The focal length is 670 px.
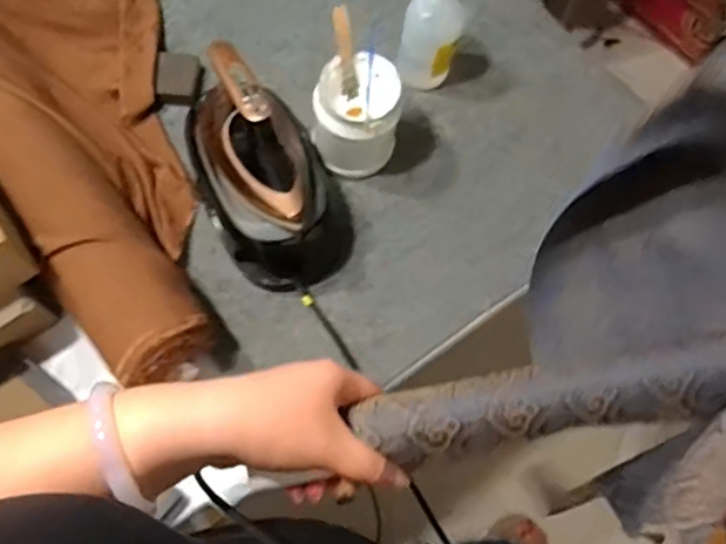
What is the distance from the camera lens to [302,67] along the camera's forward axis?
1005mm

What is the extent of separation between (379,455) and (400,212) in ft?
1.881

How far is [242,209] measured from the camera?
31.64 inches

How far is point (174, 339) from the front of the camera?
2.415ft

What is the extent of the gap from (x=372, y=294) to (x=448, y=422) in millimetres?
488

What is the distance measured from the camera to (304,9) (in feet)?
3.359

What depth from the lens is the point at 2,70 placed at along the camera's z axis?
89.8 cm

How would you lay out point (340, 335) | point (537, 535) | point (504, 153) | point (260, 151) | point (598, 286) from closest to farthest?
1. point (598, 286)
2. point (260, 151)
3. point (340, 335)
4. point (504, 153)
5. point (537, 535)

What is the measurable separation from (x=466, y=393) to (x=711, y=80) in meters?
0.311

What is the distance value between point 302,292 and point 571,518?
968mm

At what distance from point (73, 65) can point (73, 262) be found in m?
0.354

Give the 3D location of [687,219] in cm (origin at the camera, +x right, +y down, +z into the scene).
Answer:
(26.4, -4.2, 57.4)

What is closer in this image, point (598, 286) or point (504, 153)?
point (598, 286)

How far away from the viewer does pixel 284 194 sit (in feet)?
2.555

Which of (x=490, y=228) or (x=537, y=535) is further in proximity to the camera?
(x=537, y=535)

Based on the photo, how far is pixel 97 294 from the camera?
0.751 meters

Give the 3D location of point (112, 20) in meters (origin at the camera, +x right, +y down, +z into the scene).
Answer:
(-0.365, -0.363, 0.969)

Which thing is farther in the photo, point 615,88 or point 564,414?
point 615,88

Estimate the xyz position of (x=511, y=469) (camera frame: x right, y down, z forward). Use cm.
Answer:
(31.8, 42.9, 146.6)

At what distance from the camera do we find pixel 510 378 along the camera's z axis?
437 millimetres

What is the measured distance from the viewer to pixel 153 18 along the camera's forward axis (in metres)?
0.995

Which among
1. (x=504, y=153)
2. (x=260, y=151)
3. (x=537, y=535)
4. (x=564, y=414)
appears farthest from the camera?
(x=537, y=535)

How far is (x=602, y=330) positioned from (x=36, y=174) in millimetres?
670
